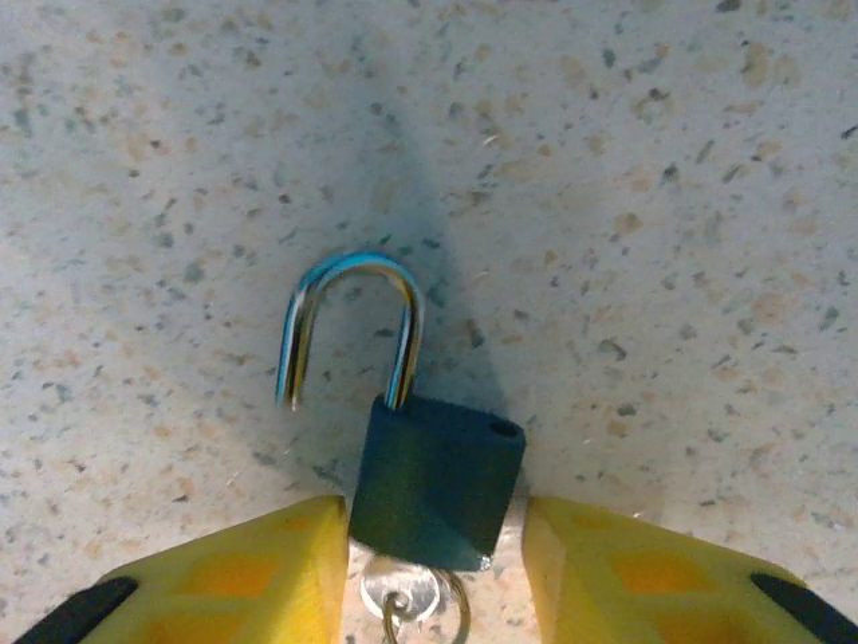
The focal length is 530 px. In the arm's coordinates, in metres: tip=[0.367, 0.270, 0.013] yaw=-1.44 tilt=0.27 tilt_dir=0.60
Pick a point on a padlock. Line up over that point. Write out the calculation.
Padlock: at (443, 462)
Going straight down, the gripper lands at: (438, 522)
Error right in the image ≈ 0.002 m
Error up in the image ≈ 0.018 m
Image right, in the arm's axes = (cos(yaw), sin(yaw)) = (cos(-1.44), sin(-1.44)) = (0.130, -0.991)
Image up, in the arm's axes = (-sin(yaw), cos(yaw)) = (0.991, 0.130)
Move = error right × image right + error up × image up = 0.002 × (0.130, -0.991) + 0.018 × (0.991, 0.130) = (0.018, 0.000) m
Goal = tip + move = (0.367, 0.270) + (0.018, 0.000) = (0.385, 0.270) m
Length of the move = √(0.018² + 0.000²) = 0.018 m
Lined up already (within 0.02 m)? 0.018 < 0.02, so yes
